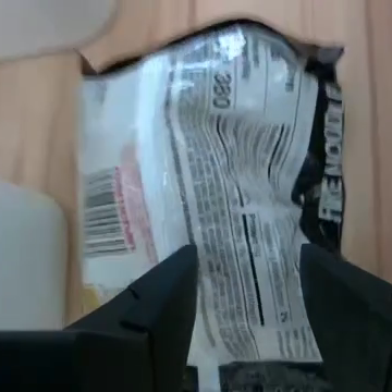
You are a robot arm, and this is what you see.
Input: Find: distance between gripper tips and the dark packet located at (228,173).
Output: 1 inch.
